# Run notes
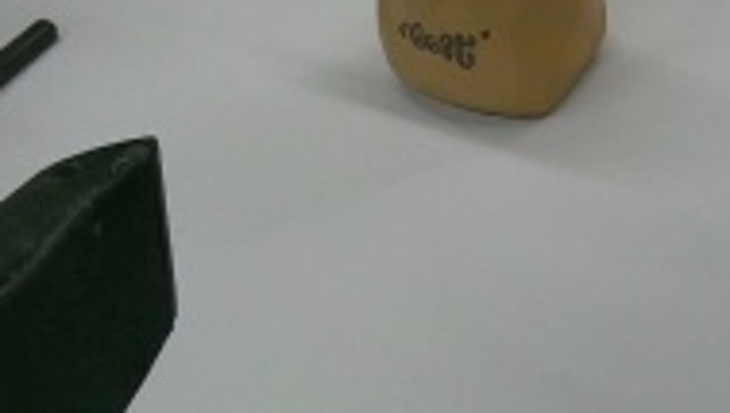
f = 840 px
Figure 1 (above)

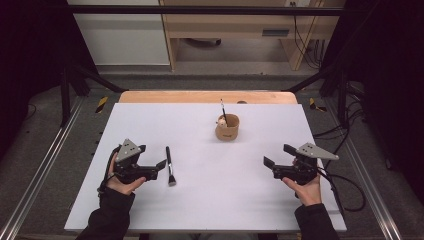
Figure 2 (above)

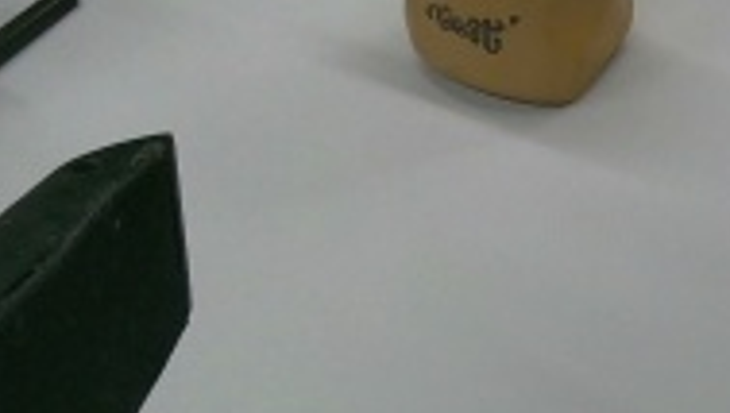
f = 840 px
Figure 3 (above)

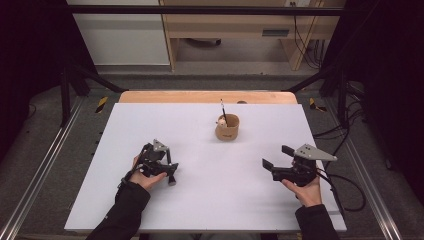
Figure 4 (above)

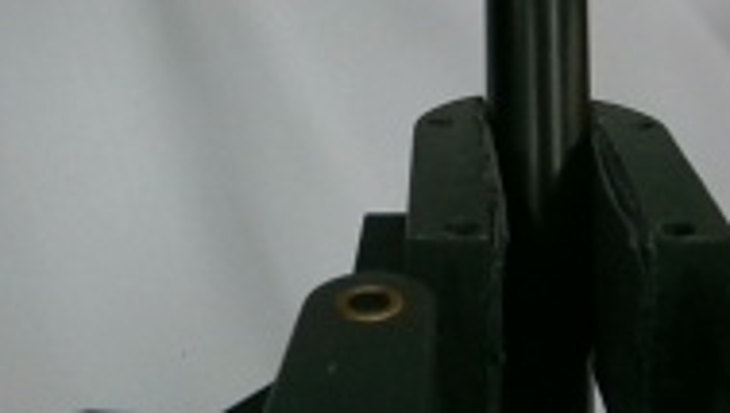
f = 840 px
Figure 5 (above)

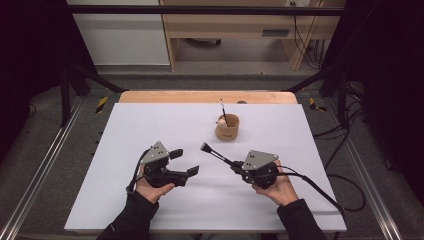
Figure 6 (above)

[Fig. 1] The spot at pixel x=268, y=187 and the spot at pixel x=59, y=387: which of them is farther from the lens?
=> The spot at pixel x=268, y=187 lies farther out.
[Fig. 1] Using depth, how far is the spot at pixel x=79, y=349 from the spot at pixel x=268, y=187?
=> About 22.3 centimeters apart.
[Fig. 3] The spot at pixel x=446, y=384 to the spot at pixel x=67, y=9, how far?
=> Somewhere around 27.8 centimeters.
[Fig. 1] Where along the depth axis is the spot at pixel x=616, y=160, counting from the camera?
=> The depth is 27.1 centimeters.
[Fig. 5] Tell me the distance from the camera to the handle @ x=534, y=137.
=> It's about 8.4 centimeters away.
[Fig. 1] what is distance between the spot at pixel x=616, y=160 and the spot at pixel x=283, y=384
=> ~12.6 centimeters
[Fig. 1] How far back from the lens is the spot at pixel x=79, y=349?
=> 7.9 centimeters.
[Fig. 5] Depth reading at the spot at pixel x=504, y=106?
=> The spot at pixel x=504, y=106 sits about 8.5 centimeters away.
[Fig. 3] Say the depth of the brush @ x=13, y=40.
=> Somewhere near 38.4 centimeters.
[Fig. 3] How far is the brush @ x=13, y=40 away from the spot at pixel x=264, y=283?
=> Just about 20.0 centimeters.
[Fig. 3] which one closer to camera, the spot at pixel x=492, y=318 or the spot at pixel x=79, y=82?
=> I'd say the spot at pixel x=492, y=318.
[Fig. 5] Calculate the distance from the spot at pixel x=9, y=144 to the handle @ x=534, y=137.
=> I get 15.7 centimeters.
